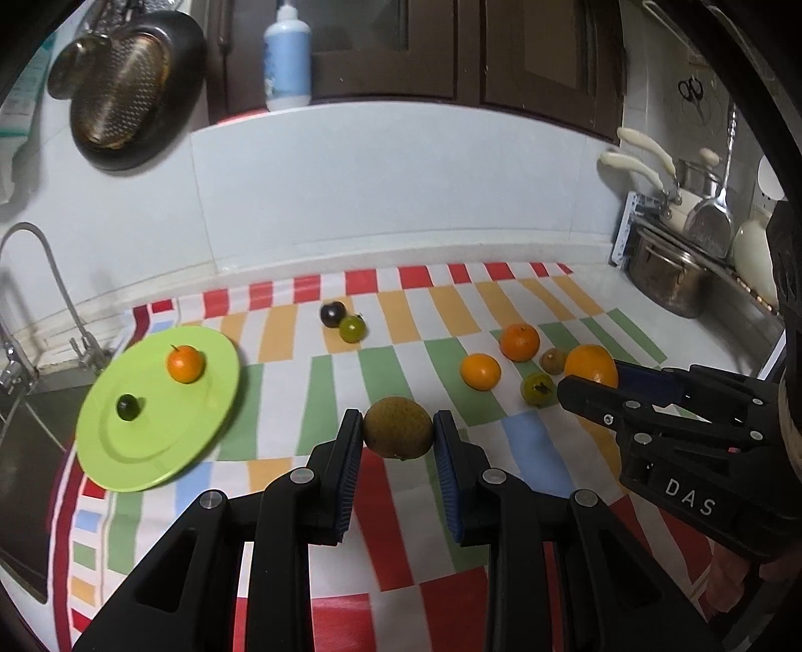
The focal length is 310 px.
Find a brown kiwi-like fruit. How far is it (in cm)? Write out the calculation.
Pixel: (399, 431)
Opposite edges: (398, 396), (398, 458)
Size in the image = 458 − 396 = 62 px
Real size ≈ 2.3 cm
Depth = focal length × real size / size in the image = 310 × 2.3 / 62 = 11.5 cm
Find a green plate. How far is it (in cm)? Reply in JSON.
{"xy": [163, 424], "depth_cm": 22.4}
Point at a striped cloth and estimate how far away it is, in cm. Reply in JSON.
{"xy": [396, 587], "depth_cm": 14.4}
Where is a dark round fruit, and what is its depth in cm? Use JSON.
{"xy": [332, 313], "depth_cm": 33.5}
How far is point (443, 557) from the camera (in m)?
0.16
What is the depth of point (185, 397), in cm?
25.1
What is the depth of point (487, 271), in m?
0.45
